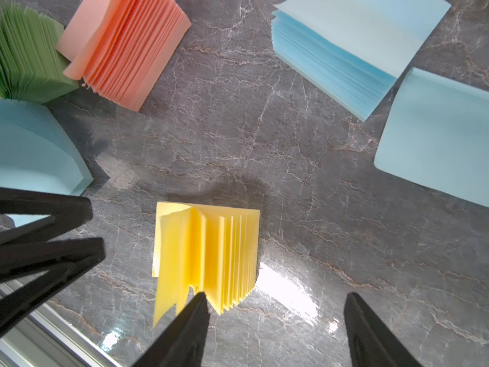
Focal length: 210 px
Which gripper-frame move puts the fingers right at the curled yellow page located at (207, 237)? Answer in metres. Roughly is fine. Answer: 0.04 left, 0.01 up, 0.03 forward
